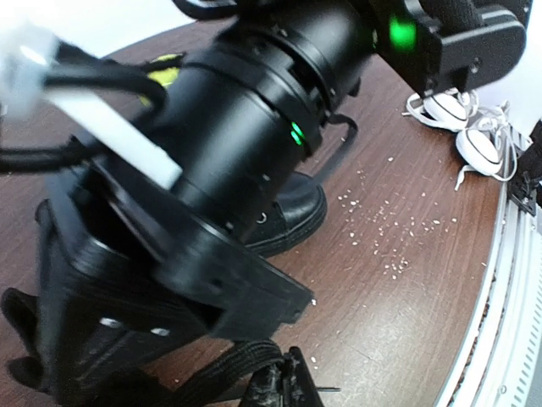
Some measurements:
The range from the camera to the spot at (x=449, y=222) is 12.5 in.
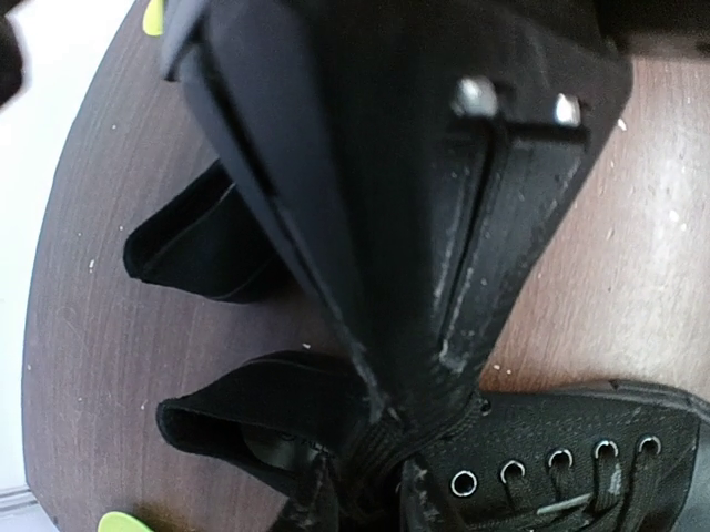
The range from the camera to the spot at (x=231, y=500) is 7.7 in.
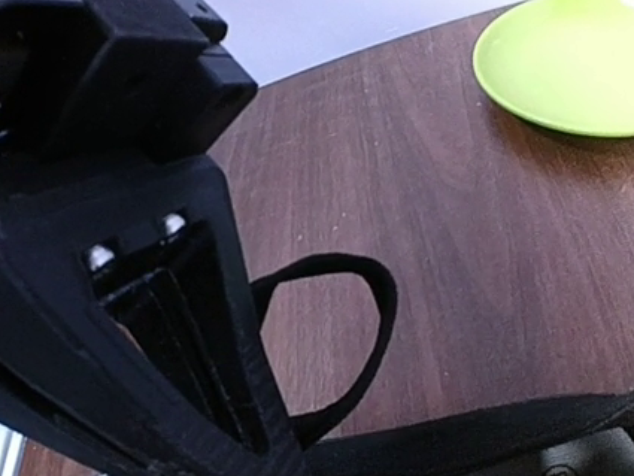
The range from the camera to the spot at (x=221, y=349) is 4.1 in.
